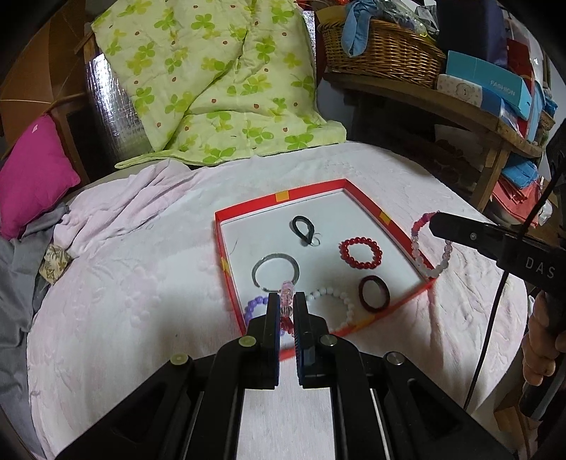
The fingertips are 13.1cm off the bed.
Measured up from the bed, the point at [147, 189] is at 4.7cm.
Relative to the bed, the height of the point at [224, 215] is 2.4cm.
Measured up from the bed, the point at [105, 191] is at 6.8cm.
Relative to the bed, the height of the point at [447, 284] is 0.0cm.
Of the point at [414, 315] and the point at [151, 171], the point at [151, 171] is higher.
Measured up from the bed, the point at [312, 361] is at 16.9cm.
